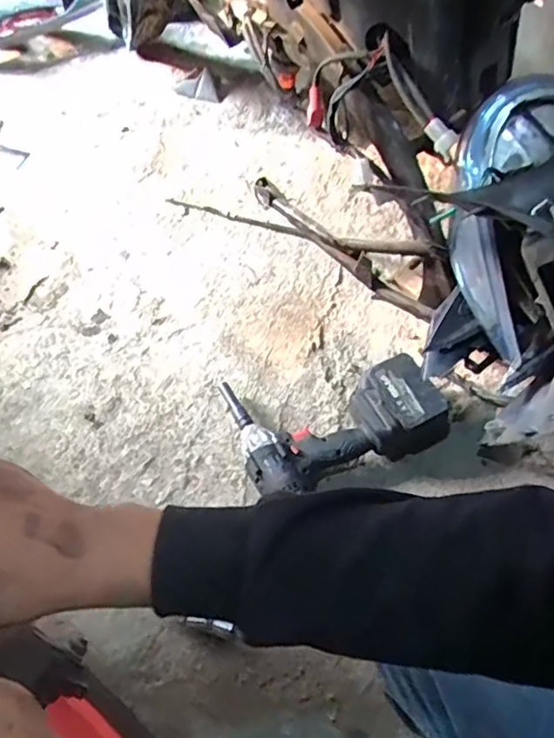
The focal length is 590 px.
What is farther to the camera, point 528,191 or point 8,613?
point 528,191

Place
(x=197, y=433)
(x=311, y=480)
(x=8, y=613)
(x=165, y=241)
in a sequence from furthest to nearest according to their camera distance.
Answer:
(x=165, y=241) > (x=197, y=433) > (x=311, y=480) > (x=8, y=613)

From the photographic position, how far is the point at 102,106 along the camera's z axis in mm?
1190

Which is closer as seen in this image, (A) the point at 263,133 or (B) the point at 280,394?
(B) the point at 280,394

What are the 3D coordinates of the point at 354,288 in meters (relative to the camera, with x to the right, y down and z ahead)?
(0.125, -0.129, 0.939)

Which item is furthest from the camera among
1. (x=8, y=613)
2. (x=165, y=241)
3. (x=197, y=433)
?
(x=165, y=241)

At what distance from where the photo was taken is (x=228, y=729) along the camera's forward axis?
0.660 metres

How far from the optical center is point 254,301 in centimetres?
94.2

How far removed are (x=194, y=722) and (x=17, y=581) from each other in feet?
1.651

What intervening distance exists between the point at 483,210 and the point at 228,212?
1.894ft

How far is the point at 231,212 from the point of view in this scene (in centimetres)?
103.1

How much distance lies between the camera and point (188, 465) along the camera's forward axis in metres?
0.808

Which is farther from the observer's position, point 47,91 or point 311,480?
point 47,91

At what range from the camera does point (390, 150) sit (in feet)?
2.252

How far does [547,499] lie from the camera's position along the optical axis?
0.290 meters

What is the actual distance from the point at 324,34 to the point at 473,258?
30.9 cm

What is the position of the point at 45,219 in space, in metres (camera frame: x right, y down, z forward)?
(-0.418, -0.270, 1.058)

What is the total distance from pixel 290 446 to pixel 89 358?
358 mm

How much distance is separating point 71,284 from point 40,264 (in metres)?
0.076

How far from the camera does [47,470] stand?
0.813 metres

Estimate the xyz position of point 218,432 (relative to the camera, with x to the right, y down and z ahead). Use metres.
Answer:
(-0.084, 0.090, 0.835)

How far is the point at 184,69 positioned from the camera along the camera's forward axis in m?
1.195

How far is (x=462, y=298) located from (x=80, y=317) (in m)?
0.588
